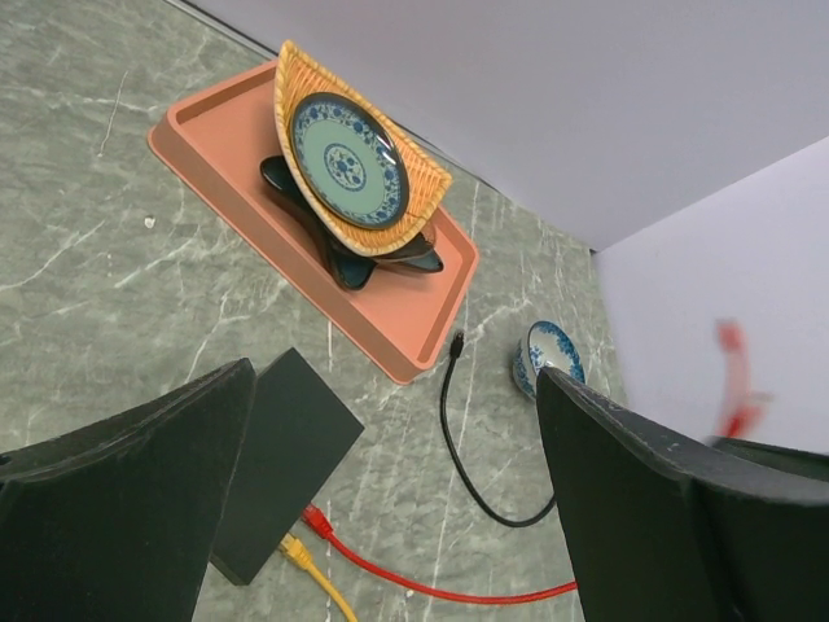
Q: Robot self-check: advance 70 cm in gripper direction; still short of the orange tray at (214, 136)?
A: no
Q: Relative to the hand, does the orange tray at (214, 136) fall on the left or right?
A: I'd say left.
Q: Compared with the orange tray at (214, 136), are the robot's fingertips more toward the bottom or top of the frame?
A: The robot's fingertips are closer to the bottom edge than the orange tray at (214, 136).
